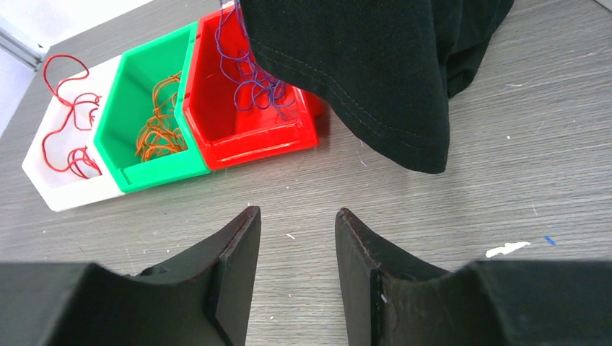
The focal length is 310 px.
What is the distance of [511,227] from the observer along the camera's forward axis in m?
0.225

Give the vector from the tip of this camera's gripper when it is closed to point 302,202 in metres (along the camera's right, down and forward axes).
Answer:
(0.003, 0.006, 0.150)

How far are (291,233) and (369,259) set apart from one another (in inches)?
8.26

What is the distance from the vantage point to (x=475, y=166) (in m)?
0.253

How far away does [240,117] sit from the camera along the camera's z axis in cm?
37.6

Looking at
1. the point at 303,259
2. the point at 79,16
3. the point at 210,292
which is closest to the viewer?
the point at 210,292

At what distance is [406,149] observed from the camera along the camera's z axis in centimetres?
14.5

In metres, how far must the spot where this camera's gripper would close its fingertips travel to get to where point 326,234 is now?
0.133

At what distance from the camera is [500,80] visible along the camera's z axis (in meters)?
0.277

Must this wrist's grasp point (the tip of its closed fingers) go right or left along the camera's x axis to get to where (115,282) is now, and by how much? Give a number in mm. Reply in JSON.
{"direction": "left", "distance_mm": 21}

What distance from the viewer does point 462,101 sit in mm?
281

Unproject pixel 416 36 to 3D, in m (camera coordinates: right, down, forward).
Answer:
(0.039, -0.048, 0.106)

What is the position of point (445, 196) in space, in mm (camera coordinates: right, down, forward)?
(116, 16, 252)

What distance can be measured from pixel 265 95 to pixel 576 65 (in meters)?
0.298

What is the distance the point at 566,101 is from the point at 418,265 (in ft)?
0.859

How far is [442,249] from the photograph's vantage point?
0.774 ft

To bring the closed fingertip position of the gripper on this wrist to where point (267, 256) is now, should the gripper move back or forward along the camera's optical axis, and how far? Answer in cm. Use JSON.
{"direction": "forward", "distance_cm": 13.9}

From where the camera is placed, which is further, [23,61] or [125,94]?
[23,61]

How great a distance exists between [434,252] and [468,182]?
0.211 ft

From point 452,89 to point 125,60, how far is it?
0.382 meters

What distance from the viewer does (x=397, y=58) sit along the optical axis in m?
0.112

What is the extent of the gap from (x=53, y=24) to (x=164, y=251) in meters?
0.706

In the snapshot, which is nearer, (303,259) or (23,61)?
(303,259)

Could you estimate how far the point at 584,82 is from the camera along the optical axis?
0.249 metres

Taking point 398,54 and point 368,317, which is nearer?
point 368,317

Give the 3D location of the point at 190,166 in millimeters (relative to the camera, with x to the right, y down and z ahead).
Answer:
(-116, -11, 326)

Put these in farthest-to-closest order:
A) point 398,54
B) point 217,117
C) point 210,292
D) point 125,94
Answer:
point 125,94 > point 217,117 > point 398,54 > point 210,292
